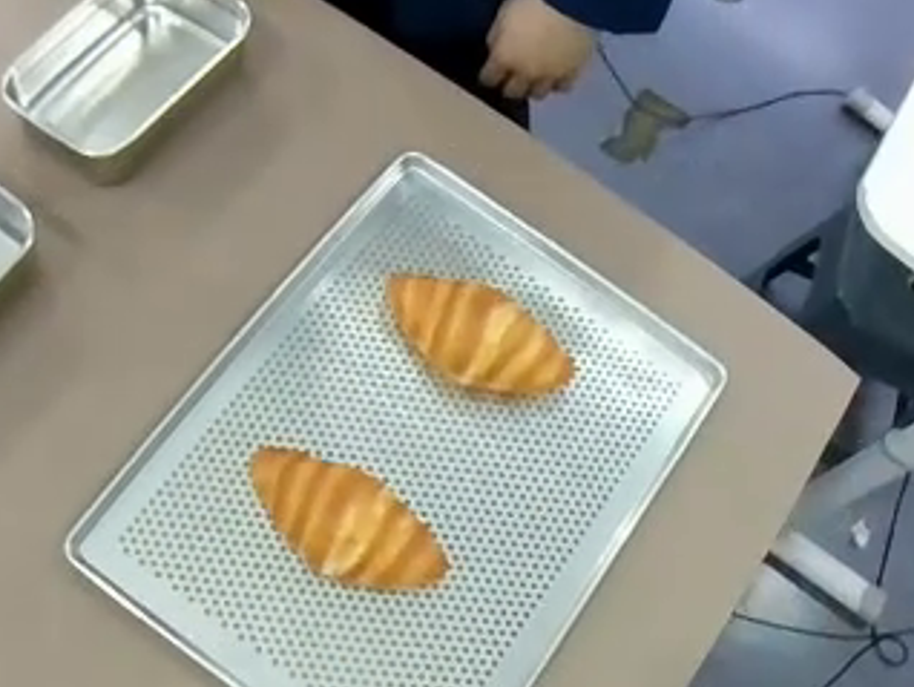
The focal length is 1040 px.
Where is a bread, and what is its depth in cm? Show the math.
Location: (334, 513)
Edges: (270, 448), (410, 589)
Span in the image = √((410 - 270)² + (589 - 448)²) = 199 px
Physical span ≈ 13.1 cm
Distance = focal length × physical span / span in the image = 1040 × 13.1 / 199 = 68.5 cm
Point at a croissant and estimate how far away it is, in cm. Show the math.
Location: (469, 332)
Edges: (390, 284), (560, 386)
Span in the image = √((560 - 390)² + (386 - 284)²) = 198 px
Physical span ≈ 14.1 cm
Distance = focal length × physical span / span in the image = 1040 × 14.1 / 198 = 74.1 cm
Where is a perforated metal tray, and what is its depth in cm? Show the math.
Location: (398, 685)
Edges: (226, 348), (585, 603)
Span in the image = √((585 - 226)² + (603 - 348)²) = 440 px
Physical span ≈ 31.0 cm
Distance = focal length × physical span / span in the image = 1040 × 31.0 / 440 = 73.3 cm
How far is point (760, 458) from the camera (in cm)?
77.8
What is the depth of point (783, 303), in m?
1.768
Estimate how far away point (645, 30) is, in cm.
85.2
